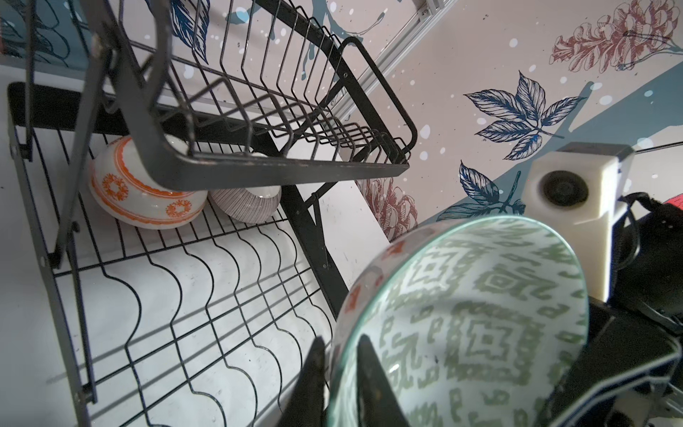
Q: which way from the jaws is the orange-patterned ceramic bowl at pixel (133, 199) in the image, right or left? Return JSON.
A: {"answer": "left"}
Q: Direction check: does moving the green-patterned bowl at pixel (468, 304) to the orange-patterned ceramic bowl at pixel (133, 199) mean going left or right in the image? Return JSON.
A: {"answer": "left"}
Q: Is the orange-patterned ceramic bowl at pixel (133, 199) supposed to come closer to the camera or go farther from the camera to get to the green-patterned bowl at pixel (468, 304)? Return JSON.
A: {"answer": "closer"}
Q: In the image, does the green-patterned bowl at pixel (468, 304) appear up or down from the orange-patterned ceramic bowl at pixel (133, 199)? Return JSON.
A: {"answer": "down"}
